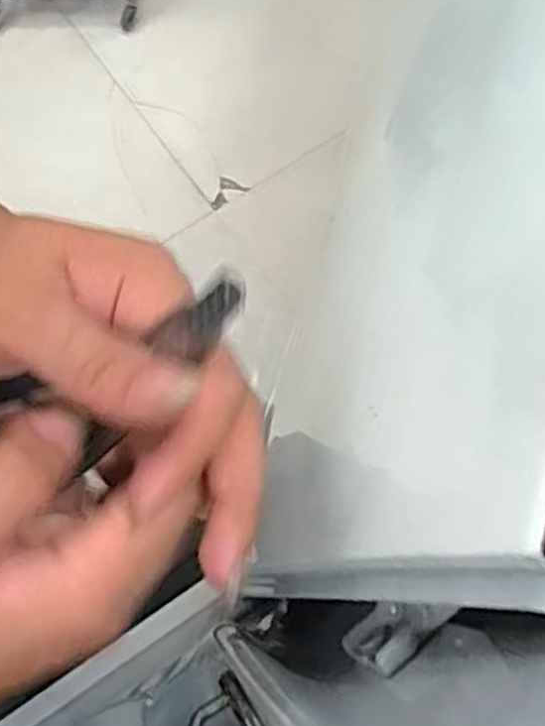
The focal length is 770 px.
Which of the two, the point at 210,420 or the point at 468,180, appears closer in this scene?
the point at 210,420

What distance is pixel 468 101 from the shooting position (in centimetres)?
179.6

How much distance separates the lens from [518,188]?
1.844 metres

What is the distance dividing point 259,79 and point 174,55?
0.218 metres

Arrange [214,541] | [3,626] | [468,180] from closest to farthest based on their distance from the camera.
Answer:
[3,626]
[214,541]
[468,180]

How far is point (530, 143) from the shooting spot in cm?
181.1

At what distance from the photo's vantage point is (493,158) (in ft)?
6.020

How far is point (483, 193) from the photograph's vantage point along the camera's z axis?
1.853 m

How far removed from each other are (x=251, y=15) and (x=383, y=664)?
5.857 feet

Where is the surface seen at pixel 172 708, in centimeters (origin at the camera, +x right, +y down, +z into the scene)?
(-9.4, 30.3, 71.2)

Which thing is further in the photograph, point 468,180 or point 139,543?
point 468,180

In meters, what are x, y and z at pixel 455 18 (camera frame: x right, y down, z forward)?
(0.413, -0.802, 1.797)

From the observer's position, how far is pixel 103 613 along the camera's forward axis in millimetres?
224

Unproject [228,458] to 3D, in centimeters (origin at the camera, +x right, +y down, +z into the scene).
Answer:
(-1.5, 2.8, 23.8)

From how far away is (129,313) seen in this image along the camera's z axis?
0.225 meters

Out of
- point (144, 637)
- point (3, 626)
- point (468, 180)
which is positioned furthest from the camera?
point (468, 180)

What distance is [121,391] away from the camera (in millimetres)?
213

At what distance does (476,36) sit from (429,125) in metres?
0.220

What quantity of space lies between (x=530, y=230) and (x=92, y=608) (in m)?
1.804

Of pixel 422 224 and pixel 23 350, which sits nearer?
pixel 23 350

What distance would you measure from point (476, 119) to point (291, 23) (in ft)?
1.599

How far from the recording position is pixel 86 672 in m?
0.884

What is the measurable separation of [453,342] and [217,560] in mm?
1781
